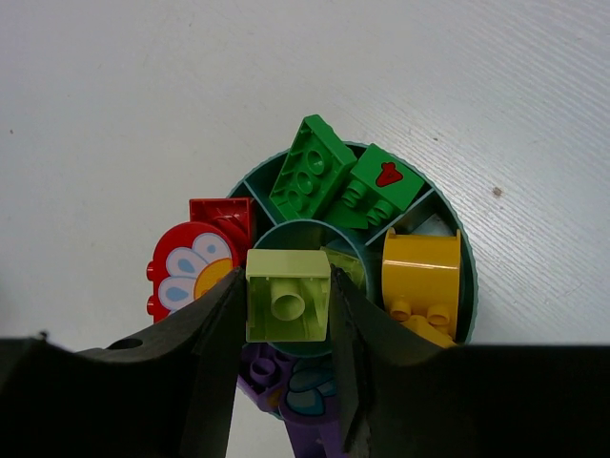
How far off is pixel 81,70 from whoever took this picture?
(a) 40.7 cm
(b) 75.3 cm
(a) 40.7 cm
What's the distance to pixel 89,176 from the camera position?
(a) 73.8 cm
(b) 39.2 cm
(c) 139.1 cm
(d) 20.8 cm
(b) 39.2 cm
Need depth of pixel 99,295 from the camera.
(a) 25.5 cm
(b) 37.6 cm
(b) 37.6 cm
